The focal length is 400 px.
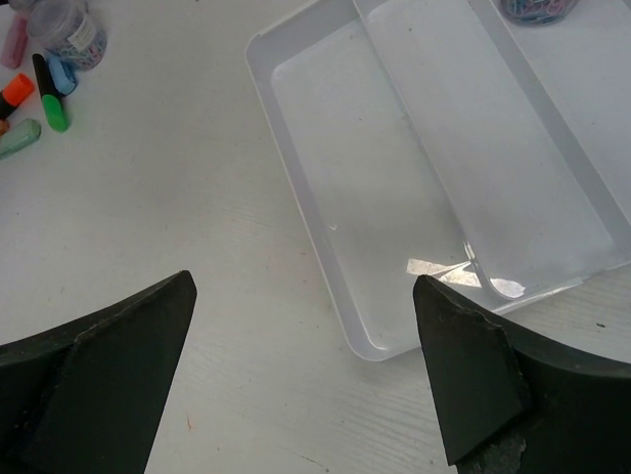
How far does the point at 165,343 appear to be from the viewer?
0.125 m

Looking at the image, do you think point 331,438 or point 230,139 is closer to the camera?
point 331,438

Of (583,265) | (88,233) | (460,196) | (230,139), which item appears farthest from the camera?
(88,233)

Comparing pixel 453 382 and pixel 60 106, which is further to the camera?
pixel 60 106

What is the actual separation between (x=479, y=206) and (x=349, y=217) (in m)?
0.094

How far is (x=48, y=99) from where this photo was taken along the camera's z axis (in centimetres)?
44.4

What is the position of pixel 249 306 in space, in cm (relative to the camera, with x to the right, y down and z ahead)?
(-5.4, 5.7, 32.6)

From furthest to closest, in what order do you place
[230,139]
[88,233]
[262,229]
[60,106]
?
[60,106] > [88,233] > [230,139] > [262,229]

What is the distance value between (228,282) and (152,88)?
0.752ft

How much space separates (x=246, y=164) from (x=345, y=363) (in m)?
0.188

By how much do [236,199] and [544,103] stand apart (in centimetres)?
24.4

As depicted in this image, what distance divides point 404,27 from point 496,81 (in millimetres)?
89

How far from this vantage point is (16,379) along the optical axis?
0.065m

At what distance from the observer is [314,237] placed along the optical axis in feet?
0.948

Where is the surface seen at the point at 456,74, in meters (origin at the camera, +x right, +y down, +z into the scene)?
(0.106, -0.122, 0.298)

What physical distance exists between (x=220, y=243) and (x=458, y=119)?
0.216m

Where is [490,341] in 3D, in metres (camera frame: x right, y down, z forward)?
(0.038, 0.023, 0.086)

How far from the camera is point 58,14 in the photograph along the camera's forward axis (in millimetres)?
423

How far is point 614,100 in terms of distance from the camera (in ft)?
0.839

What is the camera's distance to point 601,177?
226mm

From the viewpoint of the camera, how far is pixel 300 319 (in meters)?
0.308

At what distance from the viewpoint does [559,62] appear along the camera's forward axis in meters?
0.273

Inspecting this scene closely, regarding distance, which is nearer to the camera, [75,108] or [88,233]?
[88,233]
